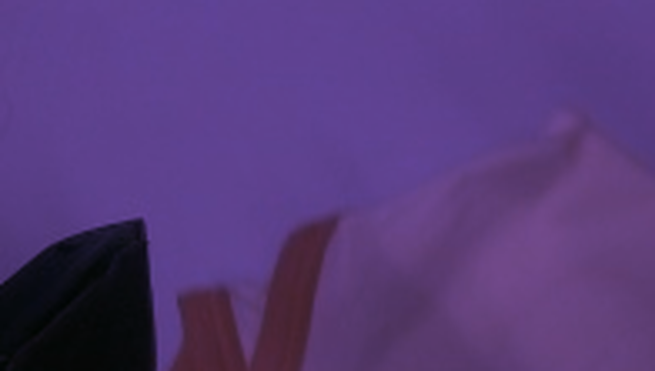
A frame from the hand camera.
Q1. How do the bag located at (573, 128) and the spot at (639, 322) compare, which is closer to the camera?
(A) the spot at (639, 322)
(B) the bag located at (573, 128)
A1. (A) the spot at (639, 322)

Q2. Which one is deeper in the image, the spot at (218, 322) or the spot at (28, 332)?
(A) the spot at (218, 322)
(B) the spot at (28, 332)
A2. (A) the spot at (218, 322)

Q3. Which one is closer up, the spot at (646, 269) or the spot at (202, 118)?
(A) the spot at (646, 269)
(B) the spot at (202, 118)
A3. (A) the spot at (646, 269)

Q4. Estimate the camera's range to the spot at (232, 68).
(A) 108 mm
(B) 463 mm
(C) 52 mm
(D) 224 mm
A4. (D) 224 mm

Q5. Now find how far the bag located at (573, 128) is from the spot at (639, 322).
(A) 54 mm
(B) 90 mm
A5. (A) 54 mm

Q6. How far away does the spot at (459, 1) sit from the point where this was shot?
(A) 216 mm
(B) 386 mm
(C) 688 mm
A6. (A) 216 mm

